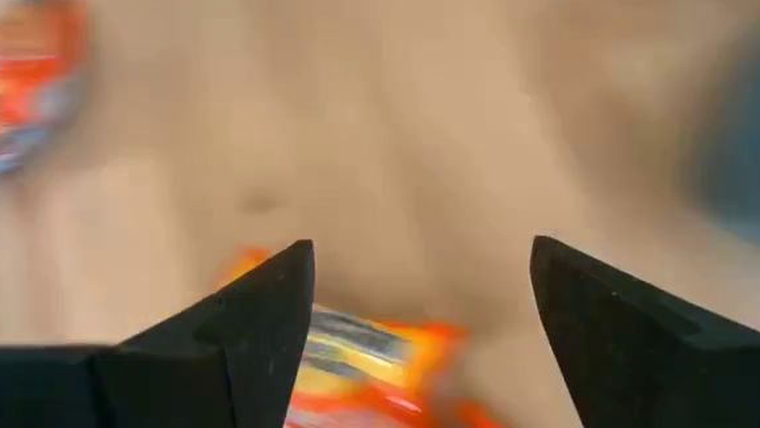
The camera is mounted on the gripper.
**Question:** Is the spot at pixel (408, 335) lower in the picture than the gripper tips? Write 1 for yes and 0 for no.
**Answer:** 1

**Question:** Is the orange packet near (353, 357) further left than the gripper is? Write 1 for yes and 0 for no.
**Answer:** 1

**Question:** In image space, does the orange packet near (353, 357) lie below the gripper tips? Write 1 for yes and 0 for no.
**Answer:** 1

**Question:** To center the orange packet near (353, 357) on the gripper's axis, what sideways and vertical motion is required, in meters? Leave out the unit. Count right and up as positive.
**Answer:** (-0.023, -0.083)

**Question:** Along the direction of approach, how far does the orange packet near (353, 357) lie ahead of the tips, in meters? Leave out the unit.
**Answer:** 0.059

